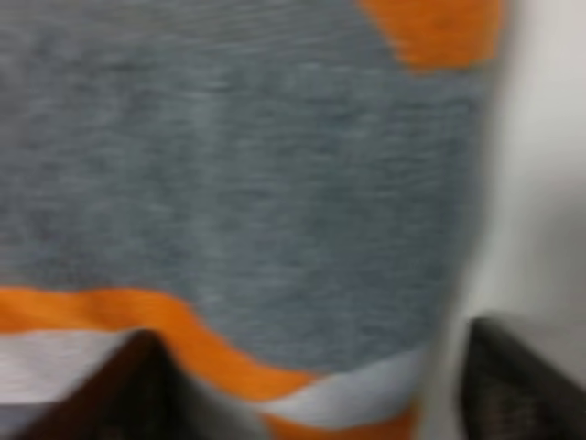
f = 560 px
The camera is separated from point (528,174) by one hundred eight millimetres.
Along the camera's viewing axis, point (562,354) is one hundred twenty-two millimetres out.
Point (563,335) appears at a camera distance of one hundred twenty millimetres.
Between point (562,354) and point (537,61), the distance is sixty-three millimetres.
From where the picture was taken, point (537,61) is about one hundred one millimetres away.
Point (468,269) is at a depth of one hundred fifteen millimetres.
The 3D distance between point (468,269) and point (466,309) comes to nine millimetres.
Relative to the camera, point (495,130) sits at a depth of one hundred five millimetres.
